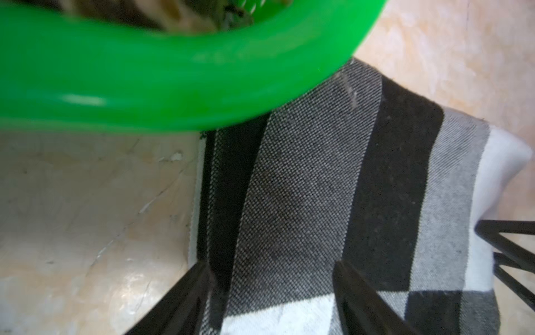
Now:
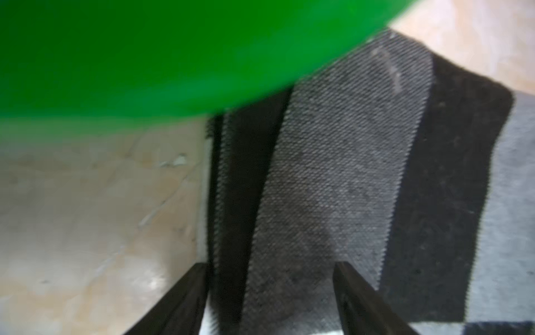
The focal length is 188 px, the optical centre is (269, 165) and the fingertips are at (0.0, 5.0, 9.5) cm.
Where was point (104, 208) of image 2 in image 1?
[107, 197]
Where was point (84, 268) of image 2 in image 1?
[87, 250]
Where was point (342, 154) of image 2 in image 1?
[312, 154]
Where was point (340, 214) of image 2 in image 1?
[311, 202]
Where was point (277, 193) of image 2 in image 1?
[260, 184]
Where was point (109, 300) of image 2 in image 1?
[110, 279]
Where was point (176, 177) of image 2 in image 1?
[173, 171]
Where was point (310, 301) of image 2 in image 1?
[286, 274]
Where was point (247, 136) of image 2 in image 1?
[235, 137]
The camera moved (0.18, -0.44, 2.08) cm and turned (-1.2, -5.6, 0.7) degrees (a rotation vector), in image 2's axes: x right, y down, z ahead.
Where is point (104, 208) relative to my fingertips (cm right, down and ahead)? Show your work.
Match in image 1: (107, 197)
Lens distortion: small
Without the rotation = (107, 197) rotated by (1.2, 5.6, -0.7) degrees = (137, 192)
Shift in x = 137 - 104 = 33 px
Pixels from centre = 137 - 269 = -132 px
Depth = (focal length · move right - pixels from centre · move ahead) / shift = (188 · 0.18 - (-132) · 2.08) / 33 = (33.84 - (-274.56)) / 33 = 308.4 / 33 = 9.3 cm
Right of the camera = (x - centre x) · depth / focal length = (104 - 269) · 9.3 / 188 = -8.2 cm
Down from the camera = (y - centre y) · depth / focal length = (208 - 165) · 9.3 / 188 = 2.1 cm
Offset = (right, down, depth) - fingertips = (-8.2, 2.1, 9.3) - (0.0, 5.0, 9.5) = (-8.2, -2.9, -0.2) cm
Would closing now pinch that exact spot? no
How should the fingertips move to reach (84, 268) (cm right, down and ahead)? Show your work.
Match in image 1: (87, 250)
Lens distortion: small
Without the rotation = (87, 250) rotated by (1.2, 5.6, -0.7) degrees = (122, 241)
Shift in x = 122 - 84 = 38 px
Pixels from centre = 122 - 269 = -147 px
Depth = (focal length · move right - pixels from centre · move ahead) / shift = (188 · 0.18 - (-147) · 2.08) / 38 = (33.84 - (-305.76)) / 38 = 339.6 / 38 = 8.9 cm
Right of the camera ≈ -8.8 cm
Down from the camera ≈ 4.6 cm
Offset = (right, down, depth) - fingertips = (-8.8, 4.6, 8.9) - (0.0, 5.0, 9.5) = (-8.8, -0.4, -0.6) cm
Would closing now pinch that exact spot? no
